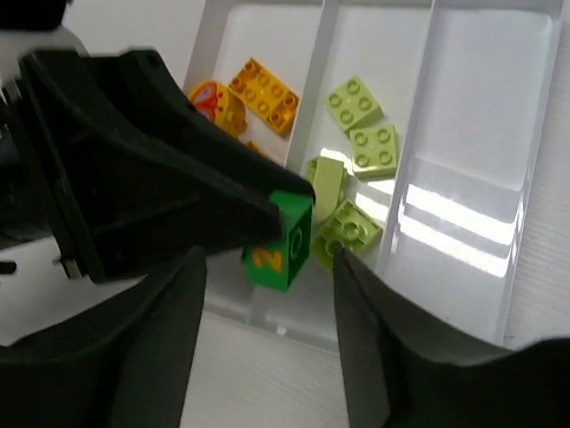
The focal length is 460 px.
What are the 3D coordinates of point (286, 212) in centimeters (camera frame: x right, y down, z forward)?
(0.1, -0.1, 19.6)

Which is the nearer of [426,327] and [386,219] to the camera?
[426,327]

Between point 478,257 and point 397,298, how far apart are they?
0.23 meters

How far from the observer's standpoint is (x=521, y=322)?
291 millimetres

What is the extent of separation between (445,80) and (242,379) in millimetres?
268

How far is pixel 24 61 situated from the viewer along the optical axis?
179mm

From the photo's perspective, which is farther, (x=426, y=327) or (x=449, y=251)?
(x=449, y=251)

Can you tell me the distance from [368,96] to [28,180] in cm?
22.3

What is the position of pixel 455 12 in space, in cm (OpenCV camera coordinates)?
(12.5, -14.8, 33.4)

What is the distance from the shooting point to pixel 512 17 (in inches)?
12.56

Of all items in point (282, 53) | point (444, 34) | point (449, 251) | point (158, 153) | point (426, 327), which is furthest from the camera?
point (282, 53)

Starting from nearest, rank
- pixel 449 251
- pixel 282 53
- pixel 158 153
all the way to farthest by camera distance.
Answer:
pixel 158 153 → pixel 449 251 → pixel 282 53

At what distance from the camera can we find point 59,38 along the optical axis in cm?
22.2

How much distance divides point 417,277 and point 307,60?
191 mm

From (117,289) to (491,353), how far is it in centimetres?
38.5

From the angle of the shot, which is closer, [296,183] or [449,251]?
[296,183]

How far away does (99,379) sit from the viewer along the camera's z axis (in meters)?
0.07

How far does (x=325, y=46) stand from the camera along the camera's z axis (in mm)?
359

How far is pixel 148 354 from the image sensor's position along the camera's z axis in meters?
0.09

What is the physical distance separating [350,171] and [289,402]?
175 mm

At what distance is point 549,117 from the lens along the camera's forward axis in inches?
11.92

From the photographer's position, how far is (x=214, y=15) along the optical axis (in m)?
0.39

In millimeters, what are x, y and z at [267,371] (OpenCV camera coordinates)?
(-13, 118, 347)
